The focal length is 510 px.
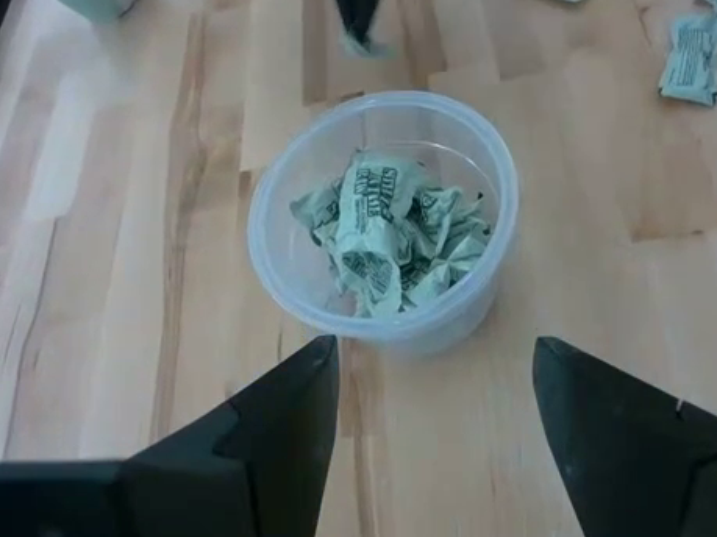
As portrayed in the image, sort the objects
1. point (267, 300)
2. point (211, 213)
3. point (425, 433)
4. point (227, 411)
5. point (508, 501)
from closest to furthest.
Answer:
point (227, 411)
point (508, 501)
point (425, 433)
point (267, 300)
point (211, 213)

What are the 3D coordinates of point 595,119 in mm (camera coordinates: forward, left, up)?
(275, -133, 84)

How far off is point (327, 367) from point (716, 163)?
251 millimetres

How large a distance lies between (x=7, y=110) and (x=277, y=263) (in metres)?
0.390

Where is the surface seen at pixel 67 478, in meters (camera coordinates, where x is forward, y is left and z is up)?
(0.036, 0.020, -0.015)

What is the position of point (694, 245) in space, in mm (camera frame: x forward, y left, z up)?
(231, -161, 11)

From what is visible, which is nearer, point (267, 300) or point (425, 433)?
point (425, 433)

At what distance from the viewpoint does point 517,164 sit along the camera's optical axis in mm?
278

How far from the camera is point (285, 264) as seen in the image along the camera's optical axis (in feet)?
0.648

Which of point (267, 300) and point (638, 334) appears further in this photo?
point (267, 300)

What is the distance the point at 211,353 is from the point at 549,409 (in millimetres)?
225

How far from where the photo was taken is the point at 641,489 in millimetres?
66

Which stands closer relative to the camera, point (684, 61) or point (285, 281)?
point (285, 281)

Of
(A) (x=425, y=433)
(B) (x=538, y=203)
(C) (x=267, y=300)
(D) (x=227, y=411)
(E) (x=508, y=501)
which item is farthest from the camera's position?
(C) (x=267, y=300)

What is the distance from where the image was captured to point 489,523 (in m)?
0.210

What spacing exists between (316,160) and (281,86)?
0.165m

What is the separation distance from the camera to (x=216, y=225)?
1.066ft

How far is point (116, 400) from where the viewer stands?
0.292m

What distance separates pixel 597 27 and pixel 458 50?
86mm

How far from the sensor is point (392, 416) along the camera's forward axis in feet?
0.792

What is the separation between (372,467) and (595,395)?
17.6 cm

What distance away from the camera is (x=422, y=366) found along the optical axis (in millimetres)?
247

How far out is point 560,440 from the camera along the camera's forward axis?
0.091m
